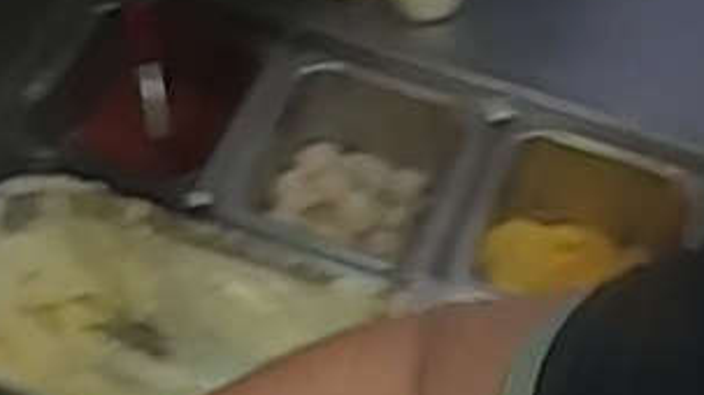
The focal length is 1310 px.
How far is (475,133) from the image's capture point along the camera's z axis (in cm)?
95.2

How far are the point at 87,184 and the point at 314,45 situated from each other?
0.214 meters

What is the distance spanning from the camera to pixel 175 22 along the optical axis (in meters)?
1.012

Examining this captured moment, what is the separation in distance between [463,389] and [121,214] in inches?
19.76

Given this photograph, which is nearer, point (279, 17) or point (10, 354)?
point (10, 354)

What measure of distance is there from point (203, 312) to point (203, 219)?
0.284 feet

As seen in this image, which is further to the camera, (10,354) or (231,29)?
(231,29)

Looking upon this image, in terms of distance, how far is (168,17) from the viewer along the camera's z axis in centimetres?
101.1

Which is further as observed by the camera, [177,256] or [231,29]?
[231,29]

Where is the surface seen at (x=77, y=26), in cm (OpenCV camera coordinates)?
(-19.9, -12.4, 94.7)

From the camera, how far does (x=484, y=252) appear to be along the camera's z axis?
97.6 cm

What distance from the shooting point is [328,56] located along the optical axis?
0.991 m

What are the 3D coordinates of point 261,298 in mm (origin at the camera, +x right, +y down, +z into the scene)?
(-62, 69, 891)

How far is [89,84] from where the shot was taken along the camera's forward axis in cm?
95.9

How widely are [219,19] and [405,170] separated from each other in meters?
0.184

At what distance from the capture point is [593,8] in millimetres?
876

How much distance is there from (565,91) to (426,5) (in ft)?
0.395

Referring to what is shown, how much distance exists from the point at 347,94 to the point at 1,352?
312 millimetres

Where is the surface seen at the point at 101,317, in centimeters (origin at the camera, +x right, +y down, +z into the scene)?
(-18.6, 8.8, 96.7)

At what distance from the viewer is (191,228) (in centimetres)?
87.6

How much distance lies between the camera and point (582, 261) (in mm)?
993
